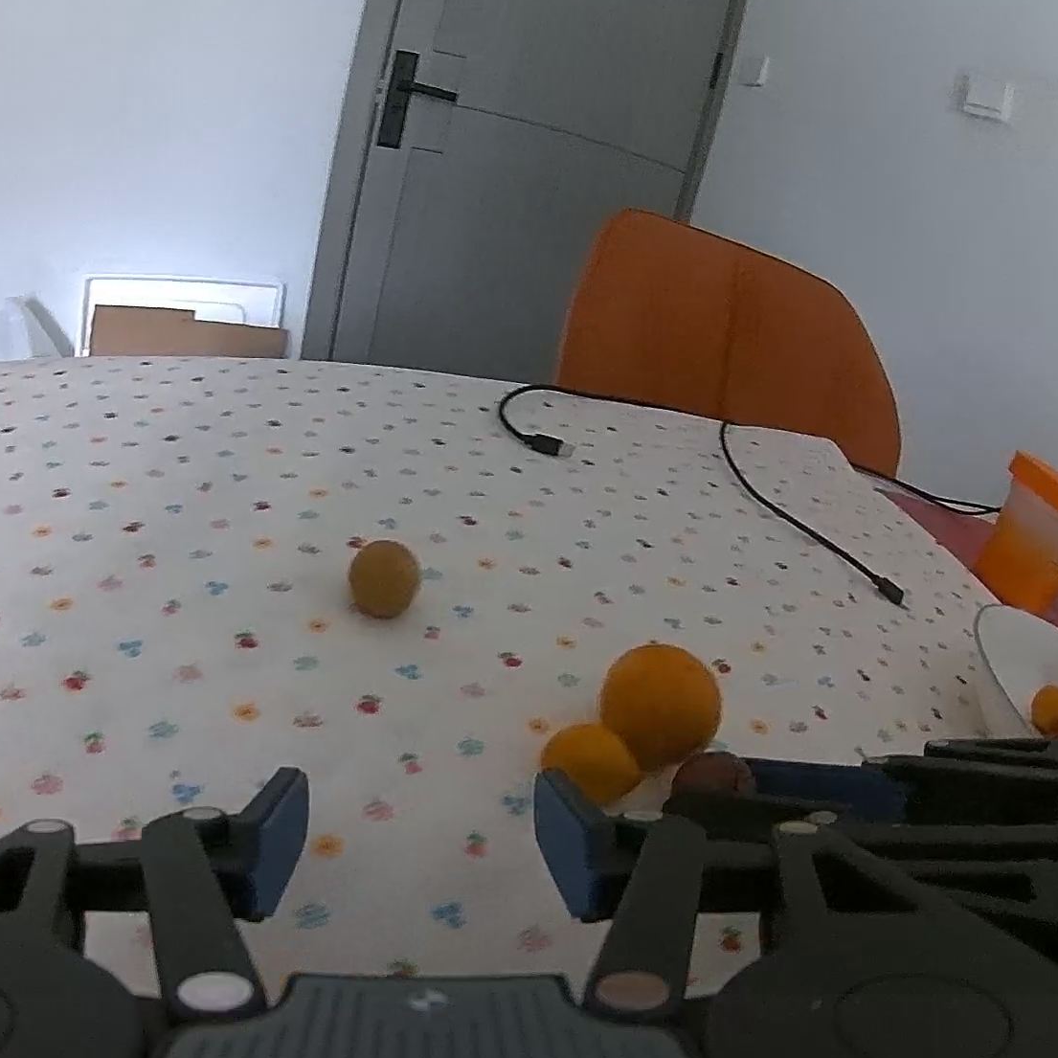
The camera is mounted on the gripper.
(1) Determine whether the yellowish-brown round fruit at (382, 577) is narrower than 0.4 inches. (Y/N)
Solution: N
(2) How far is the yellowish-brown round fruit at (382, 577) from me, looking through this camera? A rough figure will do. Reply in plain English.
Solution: The yellowish-brown round fruit at (382, 577) sits about 9 inches away.
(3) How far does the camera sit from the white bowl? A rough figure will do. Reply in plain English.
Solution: 11 inches, roughly.
